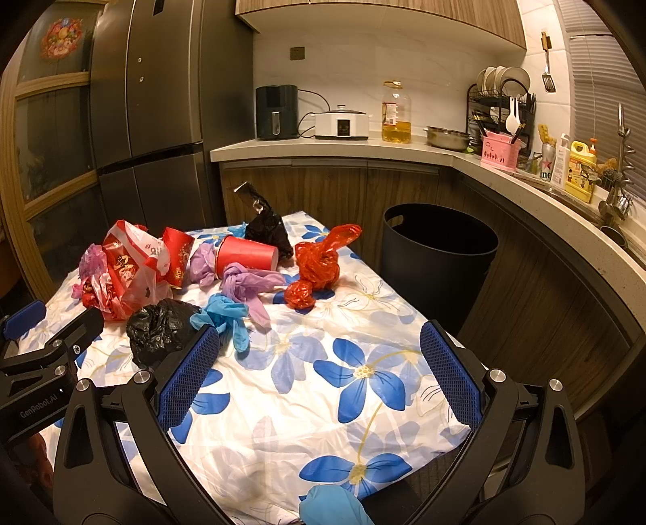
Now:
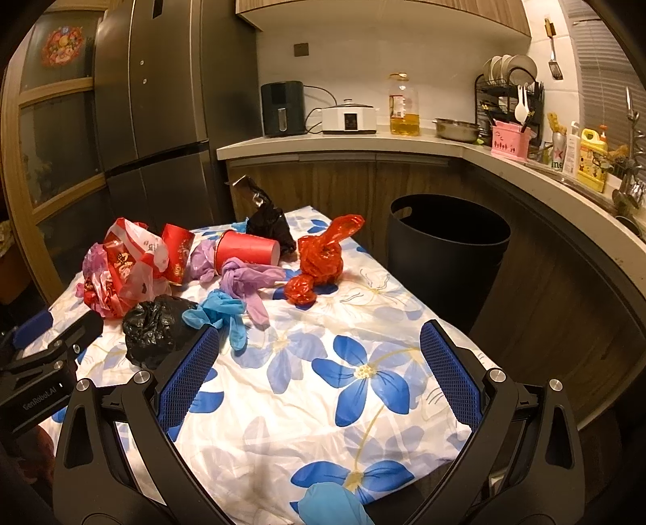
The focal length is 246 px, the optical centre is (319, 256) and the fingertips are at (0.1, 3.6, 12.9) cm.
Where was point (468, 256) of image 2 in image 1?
[458, 265]
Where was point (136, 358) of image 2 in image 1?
[144, 362]
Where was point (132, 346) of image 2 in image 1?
[139, 351]
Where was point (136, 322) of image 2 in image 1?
[142, 326]
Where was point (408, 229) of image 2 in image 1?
[401, 238]
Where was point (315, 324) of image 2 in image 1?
[315, 328]
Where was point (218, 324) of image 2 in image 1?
[222, 327]
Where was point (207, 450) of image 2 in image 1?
[217, 450]
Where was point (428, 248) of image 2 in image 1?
[421, 256]
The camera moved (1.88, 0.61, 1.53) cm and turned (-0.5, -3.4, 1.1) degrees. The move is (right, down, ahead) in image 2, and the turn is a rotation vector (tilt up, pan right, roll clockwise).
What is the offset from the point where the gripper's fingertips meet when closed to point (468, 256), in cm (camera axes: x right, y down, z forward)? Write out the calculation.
Match in image 1: (458, 265)
Lens distortion: too large to triangulate
Depth by eye ≈ 28.8 cm
Right of the camera ≈ 20.0 cm
Down from the camera ≈ 0.0 cm
From the fingertips = (right, down, depth) - fingertips = (20.0, 0.0, 28.8) - (0.1, 3.6, 12.9) = (19.9, -3.6, 15.9) cm
Would closing now pinch that exact spot? no
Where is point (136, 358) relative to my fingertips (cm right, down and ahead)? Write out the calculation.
Match in image 1: (144, 362)
Lens distortion: too large to triangulate
Depth by eye ≈ 17.5 cm
Right of the camera ≈ -17.9 cm
Down from the camera ≈ 10.0 cm
From the fingertips = (right, down, depth) - fingertips = (-17.9, 10.0, 17.5) - (0.1, 3.6, 12.9) = (-18.0, 6.4, 4.6) cm
Would closing now pinch that exact spot? no
